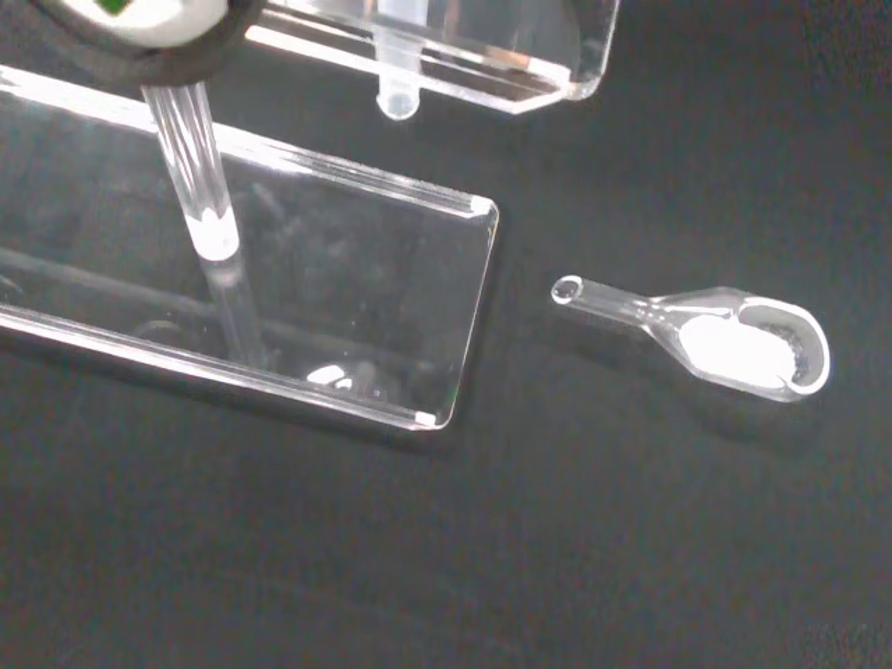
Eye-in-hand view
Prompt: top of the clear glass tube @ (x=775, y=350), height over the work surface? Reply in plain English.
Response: It reaches 2.3 cm.

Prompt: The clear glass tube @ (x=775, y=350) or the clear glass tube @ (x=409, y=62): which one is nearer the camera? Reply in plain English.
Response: The clear glass tube @ (x=409, y=62).

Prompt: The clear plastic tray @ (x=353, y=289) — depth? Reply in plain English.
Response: Estimated at 32.0 cm.

